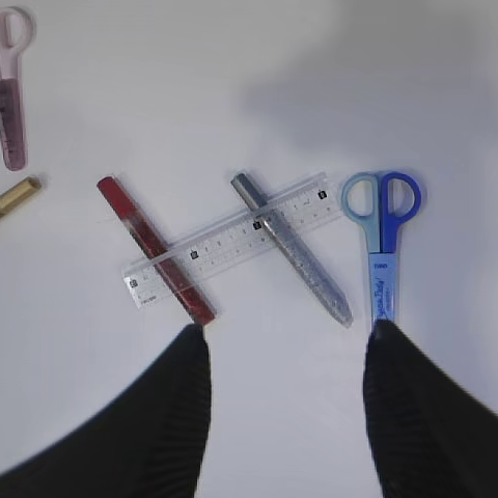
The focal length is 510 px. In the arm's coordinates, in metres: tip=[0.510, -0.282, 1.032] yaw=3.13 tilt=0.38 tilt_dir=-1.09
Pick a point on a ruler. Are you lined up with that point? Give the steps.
Ruler: pixel (227, 242)
Spot straight below the gripper: (341, 232)
Gap right in the picture ≈ -0.078 m
Gap up in the picture ≈ -0.007 m
Picture right, in the arm's axes = (cos(yaw), sin(yaw)) = (cos(3.13), sin(3.13)) = (-1.000, 0.012)
Picture up, in the arm's axes = (-sin(yaw), cos(yaw)) = (-0.012, -1.000)
Move = gap right × picture right + gap up × picture up = -0.078 × (-1.000, 0.012) + (-0.007) × (-0.012, -1.000) = (0.078, 0.006) m
Goal = tip + move = (0.510, -0.282) + (0.078, 0.006) = (0.588, -0.276) m
Length of the move = √(0.078² + 0.006²) = 0.078 m
Lined up (within 0.02 m)? 0.078 ≥ 0.02, so no
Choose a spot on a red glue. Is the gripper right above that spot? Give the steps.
Red glue: pixel (154, 248)
Spot straight below the gripper: (341, 232)
Gap right in the picture ≈ -0.134 m
Gap up in the picture ≈ -0.013 m
Picture right, in the arm's axes = (cos(yaw), sin(yaw)) = (cos(3.13), sin(3.13)) = (-1.000, 0.012)
Picture up, in the arm's axes = (-sin(yaw), cos(yaw)) = (-0.012, -1.000)
Move = gap right × picture right + gap up × picture up = -0.134 × (-1.000, 0.012) + (-0.013) × (-0.012, -1.000) = (0.134, 0.011) m
Goal = tip + move = (0.510, -0.282) + (0.134, 0.011) = (0.644, -0.271) m
Length of the move = √(0.134² + 0.011²) = 0.134 m
Lined up (within 0.02 m)? 0.134 ≥ 0.02, so no
